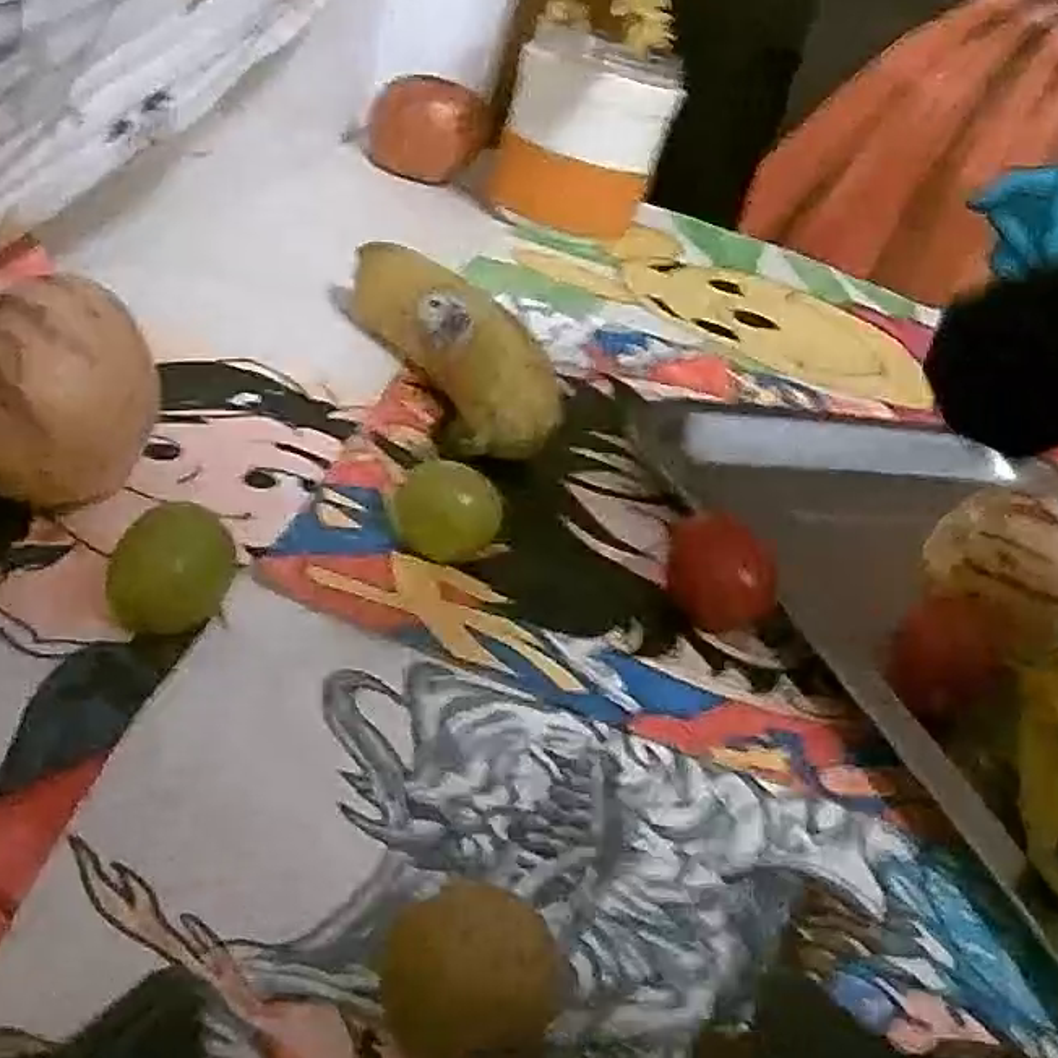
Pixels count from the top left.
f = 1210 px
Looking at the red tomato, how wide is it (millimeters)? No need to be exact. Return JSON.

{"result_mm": 28}

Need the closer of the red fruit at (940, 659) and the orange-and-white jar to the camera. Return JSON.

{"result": "red fruit"}

